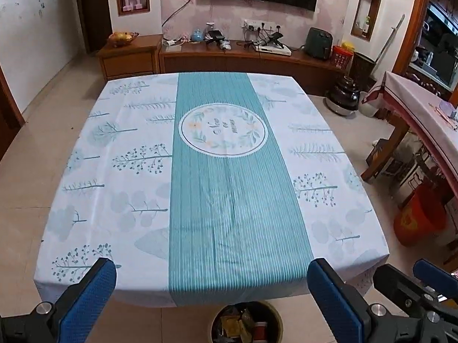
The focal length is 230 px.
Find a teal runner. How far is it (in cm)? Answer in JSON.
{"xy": [237, 232], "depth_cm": 35.7}
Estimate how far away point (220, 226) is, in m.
0.361
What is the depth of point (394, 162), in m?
1.161
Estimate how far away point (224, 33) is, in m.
1.725
